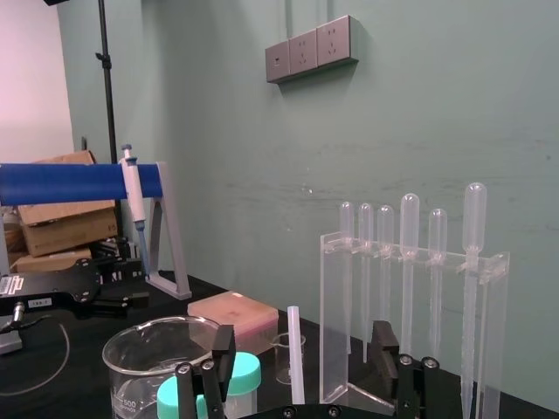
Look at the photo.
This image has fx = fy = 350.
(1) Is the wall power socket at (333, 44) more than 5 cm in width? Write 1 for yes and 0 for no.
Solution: 1
